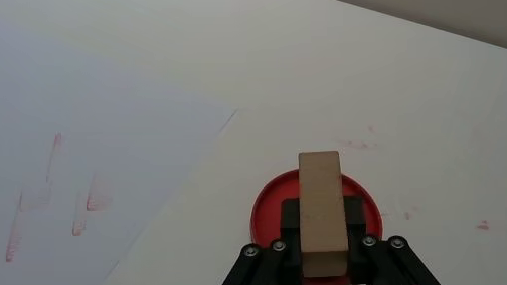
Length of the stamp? Roughly 2.0 inches
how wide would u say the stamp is Roughly 0.7 inches
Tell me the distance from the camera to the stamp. Roughly 6.3 inches
